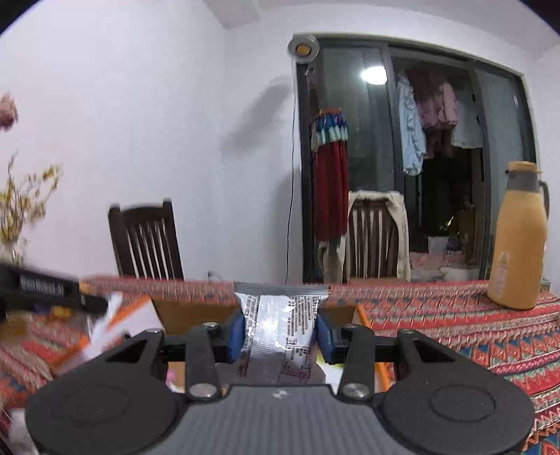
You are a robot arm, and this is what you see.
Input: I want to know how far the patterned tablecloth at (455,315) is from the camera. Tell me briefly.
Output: Roughly 0.41 m.
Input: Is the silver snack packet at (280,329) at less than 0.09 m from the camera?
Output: Nope
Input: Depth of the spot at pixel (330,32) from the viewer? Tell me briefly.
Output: About 1.53 m from the camera.
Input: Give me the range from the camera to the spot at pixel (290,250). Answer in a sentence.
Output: It's about 1.95 m away.
